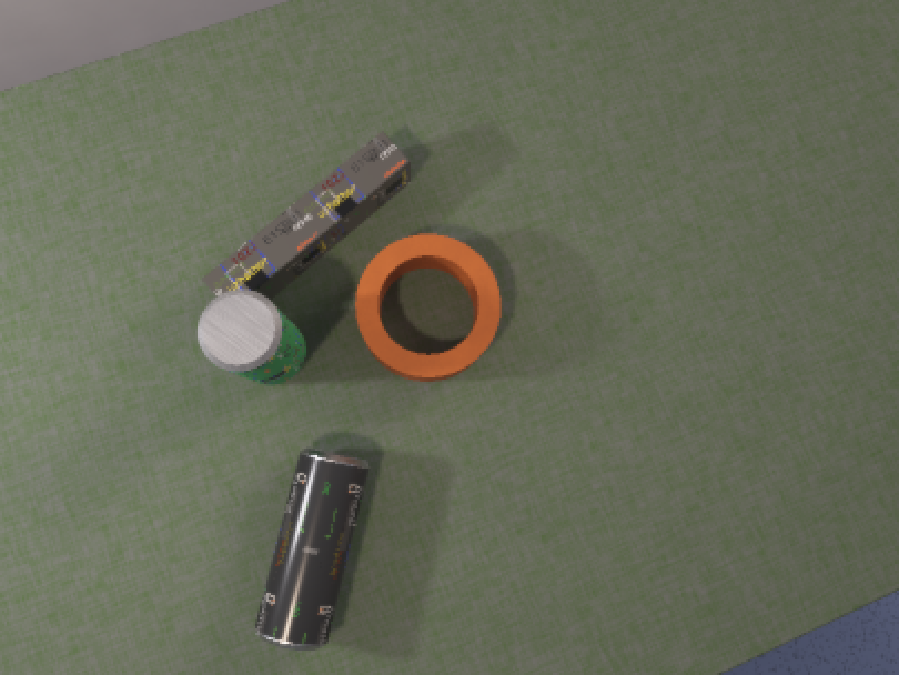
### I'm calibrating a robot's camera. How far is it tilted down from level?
approximately 82°

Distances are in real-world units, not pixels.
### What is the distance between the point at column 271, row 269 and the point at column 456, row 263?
approximately 137 mm

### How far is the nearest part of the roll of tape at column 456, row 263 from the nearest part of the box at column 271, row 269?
approximately 37 mm

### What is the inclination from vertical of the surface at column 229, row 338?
approximately 90°

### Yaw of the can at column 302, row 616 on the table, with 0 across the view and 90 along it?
approximately 77°

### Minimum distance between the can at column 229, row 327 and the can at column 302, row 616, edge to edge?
approximately 55 mm

